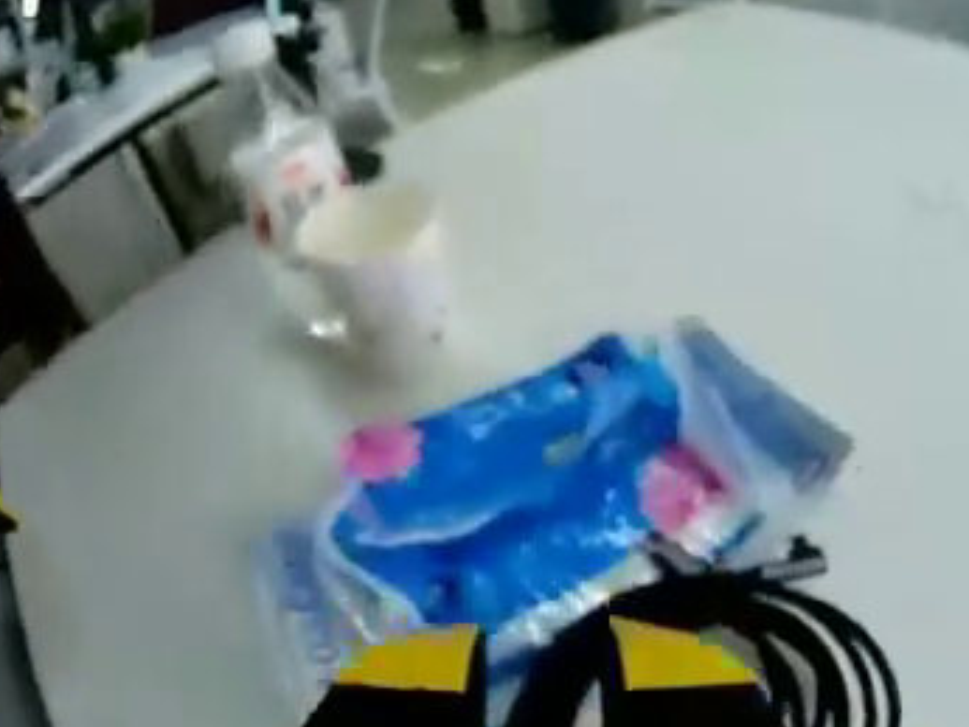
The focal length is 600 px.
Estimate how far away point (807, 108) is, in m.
0.467
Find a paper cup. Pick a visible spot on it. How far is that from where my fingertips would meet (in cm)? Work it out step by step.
Where the fingertips would meet: at (572, 606), depth ~ 12.8 cm
Paper cup: at (394, 220), depth ~ 25.8 cm
Forward = object depth - fingertip depth = 25.8 - 12.8 = 13.0 cm
Right of the fingertips ~ -6.9 cm
Down from the fingertips ~ -11.9 cm
Distance = sqrt(forward**2 + right**2 + down**2) = sqrt(13.0**2 + (-6.9)**2 + (-11.9)**2) = 18.9 cm
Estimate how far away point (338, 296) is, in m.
0.247
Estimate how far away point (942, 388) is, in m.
0.224
